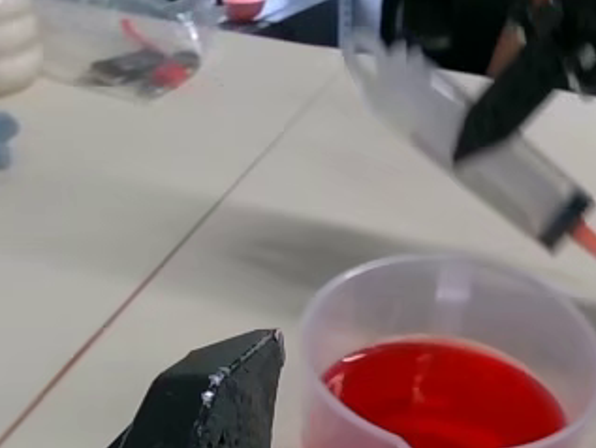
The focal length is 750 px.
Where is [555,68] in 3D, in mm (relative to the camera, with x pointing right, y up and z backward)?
(111, 67, -316)

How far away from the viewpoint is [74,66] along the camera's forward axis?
25.23 inches

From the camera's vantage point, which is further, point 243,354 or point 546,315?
point 546,315

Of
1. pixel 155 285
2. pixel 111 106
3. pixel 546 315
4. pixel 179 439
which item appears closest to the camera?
pixel 179 439

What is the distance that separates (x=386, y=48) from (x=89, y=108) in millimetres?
318

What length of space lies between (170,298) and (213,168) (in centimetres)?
15.0

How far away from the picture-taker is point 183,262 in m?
0.426

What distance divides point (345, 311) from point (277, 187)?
10.39 inches

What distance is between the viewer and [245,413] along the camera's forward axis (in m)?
0.084

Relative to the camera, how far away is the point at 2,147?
46.1 centimetres

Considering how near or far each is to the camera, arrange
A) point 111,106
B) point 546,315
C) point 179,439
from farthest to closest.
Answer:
point 111,106
point 546,315
point 179,439

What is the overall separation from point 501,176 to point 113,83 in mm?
388

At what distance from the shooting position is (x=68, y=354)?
0.358 metres

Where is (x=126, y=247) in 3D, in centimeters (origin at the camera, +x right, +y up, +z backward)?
(-9.5, -1.4, -43.7)

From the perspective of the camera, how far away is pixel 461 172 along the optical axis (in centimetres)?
34.6

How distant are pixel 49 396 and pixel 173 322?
0.070 metres

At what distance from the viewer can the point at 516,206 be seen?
0.342 metres

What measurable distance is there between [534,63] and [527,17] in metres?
0.022

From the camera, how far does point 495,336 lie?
0.254 meters

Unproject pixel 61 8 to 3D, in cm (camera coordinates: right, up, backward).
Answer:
(-19.1, 17.5, -65.9)

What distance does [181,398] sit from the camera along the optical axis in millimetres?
75

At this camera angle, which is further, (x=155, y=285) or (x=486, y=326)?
(x=155, y=285)
